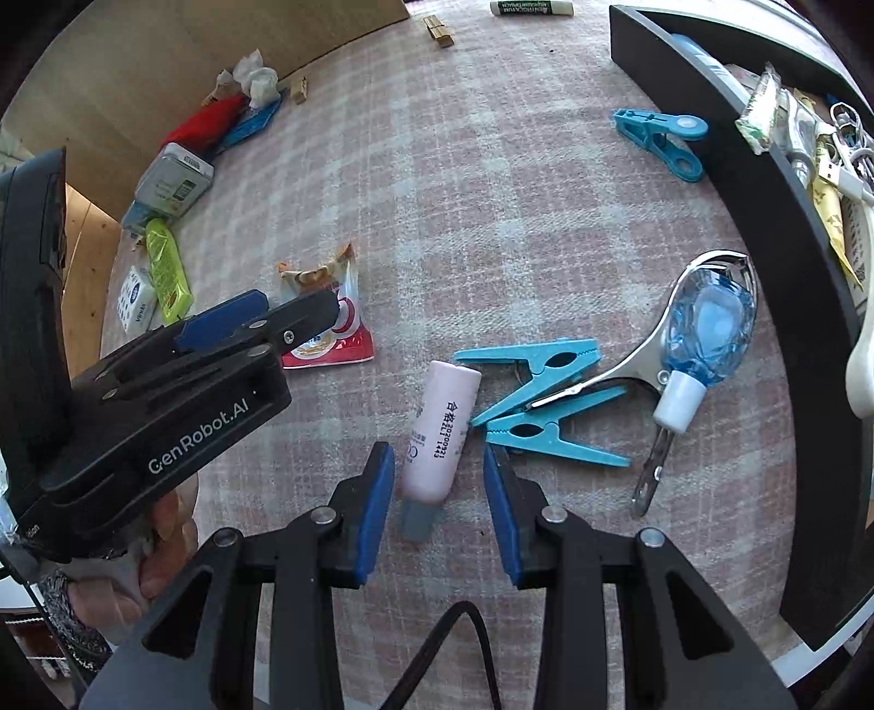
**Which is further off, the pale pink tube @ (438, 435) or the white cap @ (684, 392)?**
the pale pink tube

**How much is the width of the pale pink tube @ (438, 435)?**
0.019m

